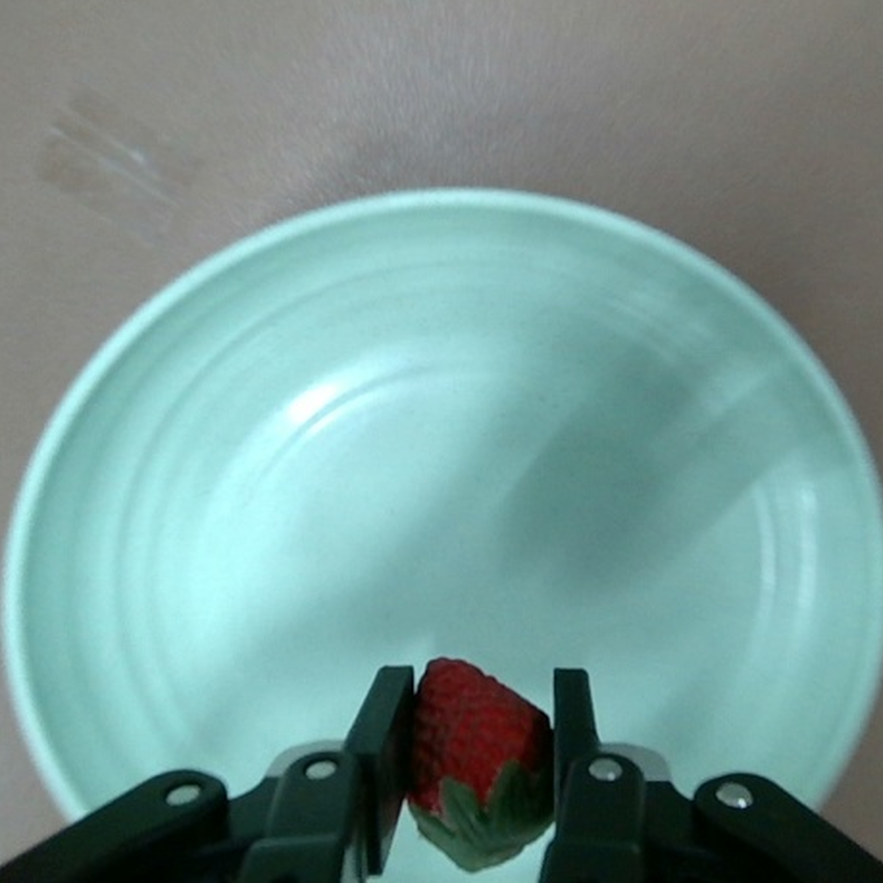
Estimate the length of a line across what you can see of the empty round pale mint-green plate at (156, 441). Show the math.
Real size ≈ 18.7 cm
Edges: (14, 508), (881, 495)
Apparent size = √((881 − 14)² + (508 − 495)²) = 867 px
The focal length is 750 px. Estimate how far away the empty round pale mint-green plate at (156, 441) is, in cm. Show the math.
Distance from the camera = focal length × real size / apparent size = 750 × 18.7 / 867 = 16.2 cm
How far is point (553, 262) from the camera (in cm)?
16.4
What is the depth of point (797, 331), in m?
0.187
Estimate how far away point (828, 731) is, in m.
0.186
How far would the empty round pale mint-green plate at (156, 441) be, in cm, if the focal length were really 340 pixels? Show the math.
Distance from the camera = focal length × real size / apparent size = 340 × 18.7 / 867 = 7.3 cm
